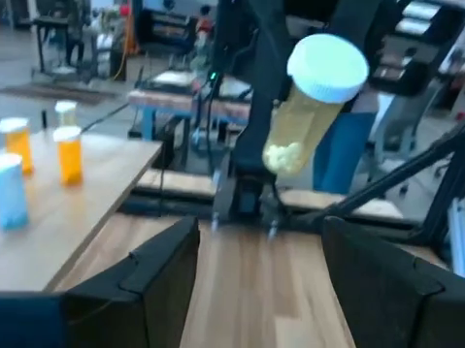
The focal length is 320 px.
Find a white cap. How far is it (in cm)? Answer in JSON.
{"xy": [327, 63], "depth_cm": 11.4}
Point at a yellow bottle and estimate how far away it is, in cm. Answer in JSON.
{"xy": [13, 125], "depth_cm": 34.9}
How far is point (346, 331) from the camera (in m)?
0.402
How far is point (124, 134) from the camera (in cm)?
316.6
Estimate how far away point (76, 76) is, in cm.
520.6
